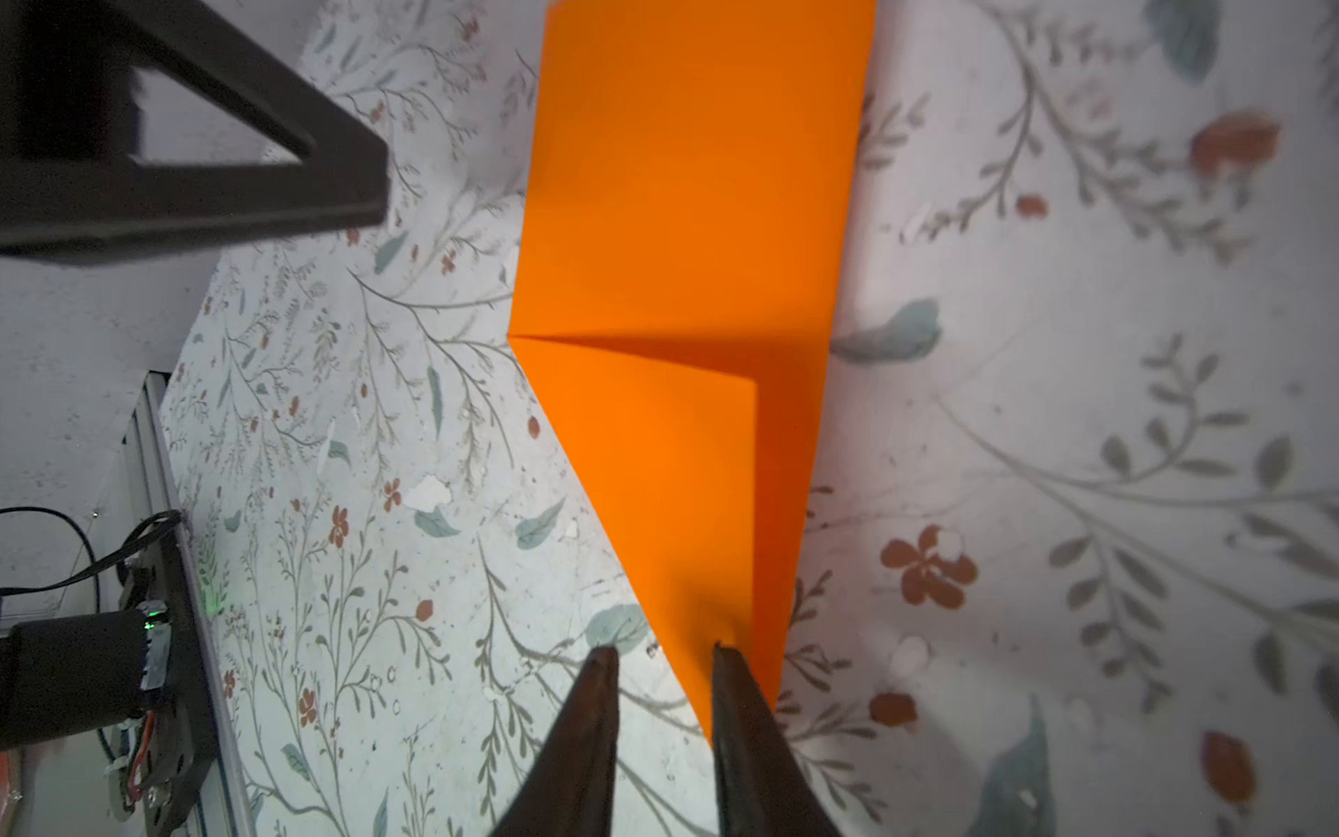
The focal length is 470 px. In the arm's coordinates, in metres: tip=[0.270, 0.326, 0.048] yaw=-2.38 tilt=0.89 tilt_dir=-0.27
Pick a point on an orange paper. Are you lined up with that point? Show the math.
Orange paper: at (699, 117)
Spot straight below the gripper: (709, 654)
Error right in the image ≈ 0.008 m (measured in the arm's xy plane; from this camera angle, the point appears left of the landing spot)
Error up in the image ≈ 0.130 m
Image right, in the arm's axes = (cos(yaw), sin(yaw)) = (cos(-2.38), sin(-2.38)) = (-0.724, -0.690)
Image up, in the arm's axes = (-sin(yaw), cos(yaw)) = (0.690, -0.724)
Move = error right · image right + error up · image up = 0.008 · (-0.724, -0.690) + 0.130 · (0.690, -0.724) = (0.084, -0.100) m
Target = tip + move = (0.270, 0.326) + (0.084, -0.100) = (0.354, 0.226) m
Distance to move = √(0.084² + (-0.100)²) = 0.131 m
Lined up (within 0.02 m)? 0.131 ≥ 0.02, so no
